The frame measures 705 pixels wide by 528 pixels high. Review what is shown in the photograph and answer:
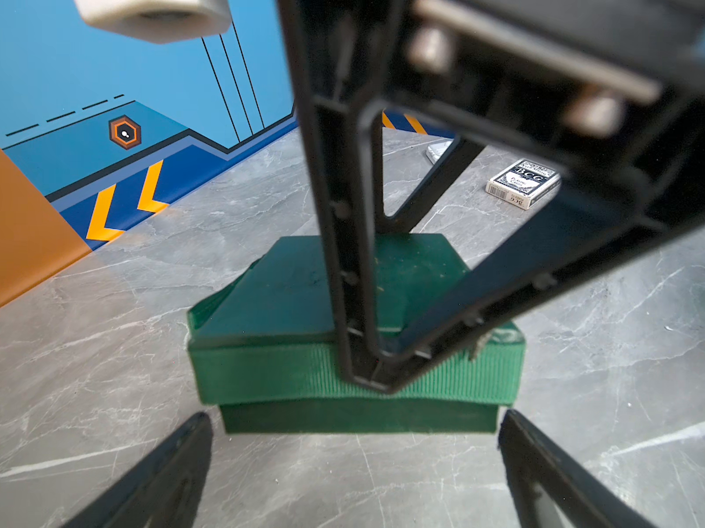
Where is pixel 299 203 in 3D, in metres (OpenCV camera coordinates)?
(-0.085, -0.092, 0.479)

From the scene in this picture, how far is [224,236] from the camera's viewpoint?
1.444ft

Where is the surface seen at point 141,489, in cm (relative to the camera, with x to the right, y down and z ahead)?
(-4.6, 4.6, 6.7)

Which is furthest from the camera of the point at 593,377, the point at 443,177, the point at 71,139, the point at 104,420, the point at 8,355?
the point at 71,139

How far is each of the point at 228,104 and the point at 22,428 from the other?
545 millimetres

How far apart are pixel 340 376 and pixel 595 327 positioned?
0.310 metres

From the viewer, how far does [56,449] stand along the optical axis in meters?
0.260

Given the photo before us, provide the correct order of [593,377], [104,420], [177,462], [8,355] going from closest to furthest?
1. [177,462]
2. [593,377]
3. [104,420]
4. [8,355]

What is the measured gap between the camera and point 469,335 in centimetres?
6.2

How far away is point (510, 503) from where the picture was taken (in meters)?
0.202

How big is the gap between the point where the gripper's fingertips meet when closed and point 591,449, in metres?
0.226

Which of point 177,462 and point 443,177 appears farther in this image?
point 443,177

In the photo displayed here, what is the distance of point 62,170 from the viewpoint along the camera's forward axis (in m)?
0.426

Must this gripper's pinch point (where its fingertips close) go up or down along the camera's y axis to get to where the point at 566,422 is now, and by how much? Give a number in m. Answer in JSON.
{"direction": "down", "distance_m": 0.067}

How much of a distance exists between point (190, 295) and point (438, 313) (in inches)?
14.68

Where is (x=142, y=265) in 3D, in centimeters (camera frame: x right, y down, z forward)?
(-29.1, 0.2, 41.7)

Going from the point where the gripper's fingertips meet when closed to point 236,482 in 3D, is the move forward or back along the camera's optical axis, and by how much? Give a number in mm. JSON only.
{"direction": "forward", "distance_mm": 133}

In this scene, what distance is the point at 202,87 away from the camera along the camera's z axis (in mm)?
543

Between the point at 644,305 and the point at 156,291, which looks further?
the point at 156,291

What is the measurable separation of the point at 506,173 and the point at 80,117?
2.041 ft

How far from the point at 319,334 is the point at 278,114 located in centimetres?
72.7

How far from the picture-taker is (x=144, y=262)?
1.379 feet

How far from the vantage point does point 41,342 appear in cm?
34.3

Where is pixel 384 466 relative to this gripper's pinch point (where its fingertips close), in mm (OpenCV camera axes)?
(23, 94, 129)

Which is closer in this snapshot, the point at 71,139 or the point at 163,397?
the point at 163,397

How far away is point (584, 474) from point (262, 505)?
224 mm

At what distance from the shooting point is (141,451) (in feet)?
0.826
